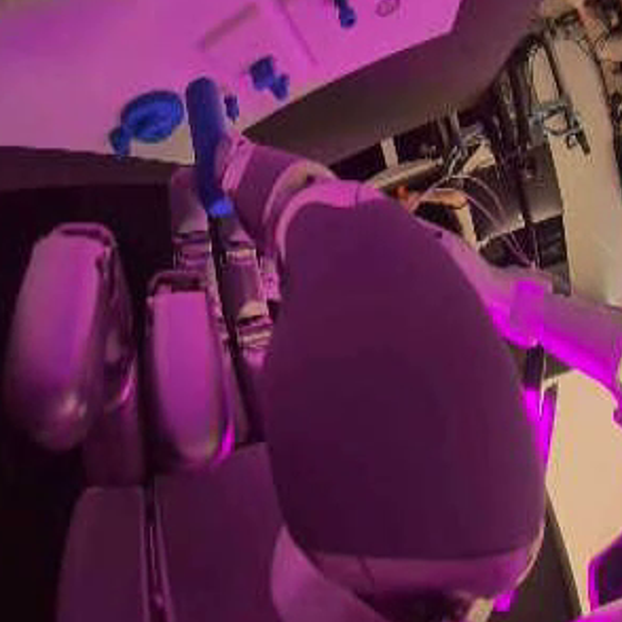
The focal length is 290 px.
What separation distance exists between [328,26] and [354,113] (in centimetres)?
25.5

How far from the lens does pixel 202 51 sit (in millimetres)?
173

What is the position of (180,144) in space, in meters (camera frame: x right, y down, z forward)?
(-0.161, -0.163, 0.305)

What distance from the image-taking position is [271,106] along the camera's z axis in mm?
303

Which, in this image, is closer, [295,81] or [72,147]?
[72,147]

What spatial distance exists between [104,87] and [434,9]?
1.004 ft

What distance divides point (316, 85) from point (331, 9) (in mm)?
123

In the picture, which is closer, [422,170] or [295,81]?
[295,81]

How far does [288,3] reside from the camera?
0.512 feet

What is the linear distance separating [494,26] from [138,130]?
0.429 meters

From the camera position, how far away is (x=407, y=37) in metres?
0.240

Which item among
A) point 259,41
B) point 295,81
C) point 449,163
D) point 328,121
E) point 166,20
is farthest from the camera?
point 449,163

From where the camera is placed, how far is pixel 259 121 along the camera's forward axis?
1.110ft

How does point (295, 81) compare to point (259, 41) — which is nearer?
point (259, 41)

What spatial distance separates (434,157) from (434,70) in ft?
4.002

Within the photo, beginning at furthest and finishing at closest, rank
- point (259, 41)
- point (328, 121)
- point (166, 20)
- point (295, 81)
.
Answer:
point (328, 121) → point (295, 81) → point (259, 41) → point (166, 20)

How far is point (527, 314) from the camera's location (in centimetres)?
43.2

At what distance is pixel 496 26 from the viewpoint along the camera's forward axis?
0.810ft

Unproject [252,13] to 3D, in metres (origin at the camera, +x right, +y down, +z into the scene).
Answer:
(-0.041, -0.169, 0.156)

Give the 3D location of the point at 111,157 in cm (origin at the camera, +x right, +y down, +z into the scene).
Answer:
(-22.0, -13.1, 24.7)

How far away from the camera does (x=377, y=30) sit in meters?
0.217

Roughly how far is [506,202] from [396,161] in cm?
60.2

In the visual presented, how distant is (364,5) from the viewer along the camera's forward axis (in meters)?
0.176
